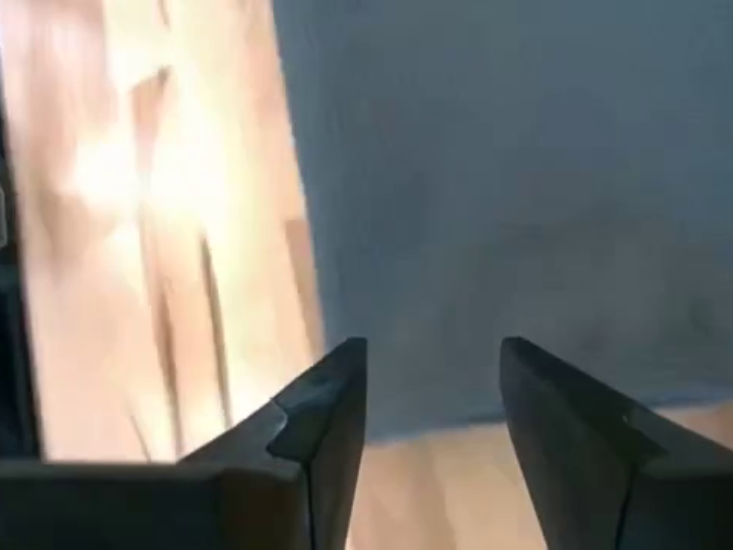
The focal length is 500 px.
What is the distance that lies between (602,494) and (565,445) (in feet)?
0.034

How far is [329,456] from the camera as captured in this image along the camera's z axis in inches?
2.40

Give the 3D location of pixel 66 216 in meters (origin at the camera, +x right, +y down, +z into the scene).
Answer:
(-0.166, -0.033, 0.284)

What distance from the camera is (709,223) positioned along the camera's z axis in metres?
0.146

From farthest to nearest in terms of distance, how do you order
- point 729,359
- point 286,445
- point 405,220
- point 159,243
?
1. point 159,243
2. point 405,220
3. point 729,359
4. point 286,445

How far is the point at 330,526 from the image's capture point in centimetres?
6.3

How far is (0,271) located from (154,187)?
12.3 centimetres

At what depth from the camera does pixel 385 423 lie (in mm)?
193

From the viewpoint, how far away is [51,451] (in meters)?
0.282

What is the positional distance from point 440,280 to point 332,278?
47 mm

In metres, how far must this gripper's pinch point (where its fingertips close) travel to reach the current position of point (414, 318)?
0.080

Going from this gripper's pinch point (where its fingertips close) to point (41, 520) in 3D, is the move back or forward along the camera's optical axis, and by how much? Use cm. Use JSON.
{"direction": "back", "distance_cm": 7.2}

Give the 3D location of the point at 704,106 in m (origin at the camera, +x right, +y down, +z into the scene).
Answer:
(0.105, -0.053, 0.147)

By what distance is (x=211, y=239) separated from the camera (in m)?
0.235

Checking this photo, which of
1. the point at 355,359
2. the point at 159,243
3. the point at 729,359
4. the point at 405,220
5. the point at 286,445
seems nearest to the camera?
the point at 286,445

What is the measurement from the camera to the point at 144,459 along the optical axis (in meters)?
0.250

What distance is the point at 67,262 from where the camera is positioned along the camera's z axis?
0.282 metres

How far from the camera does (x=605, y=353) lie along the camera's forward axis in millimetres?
158

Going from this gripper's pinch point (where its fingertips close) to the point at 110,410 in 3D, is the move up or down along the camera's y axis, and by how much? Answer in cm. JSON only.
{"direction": "down", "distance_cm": 5.1}

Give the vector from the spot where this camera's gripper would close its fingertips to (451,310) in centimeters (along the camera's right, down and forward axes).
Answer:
(1.4, -0.6, 7.4)

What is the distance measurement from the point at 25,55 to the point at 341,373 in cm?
33.3

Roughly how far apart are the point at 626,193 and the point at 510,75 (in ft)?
0.193

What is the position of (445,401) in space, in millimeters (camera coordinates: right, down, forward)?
(29, 47, 182)

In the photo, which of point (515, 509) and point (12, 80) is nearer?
point (515, 509)

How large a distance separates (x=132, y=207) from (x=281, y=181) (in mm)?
93

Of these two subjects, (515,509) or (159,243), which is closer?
(515,509)

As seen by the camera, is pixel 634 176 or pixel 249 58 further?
pixel 249 58
